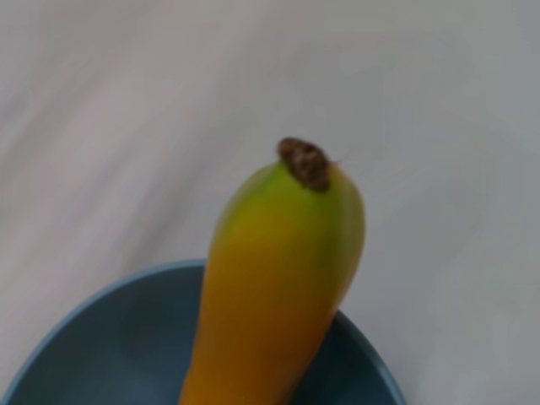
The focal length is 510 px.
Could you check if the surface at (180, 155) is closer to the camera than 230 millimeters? No
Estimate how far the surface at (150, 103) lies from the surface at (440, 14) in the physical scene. 197 millimeters
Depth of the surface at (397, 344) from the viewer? 248 millimeters
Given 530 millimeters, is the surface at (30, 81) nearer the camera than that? Yes
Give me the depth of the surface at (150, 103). 349 millimeters
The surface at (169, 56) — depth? 363 millimeters
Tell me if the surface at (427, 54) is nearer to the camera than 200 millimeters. No
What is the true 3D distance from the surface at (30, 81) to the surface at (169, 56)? 109 millimeters
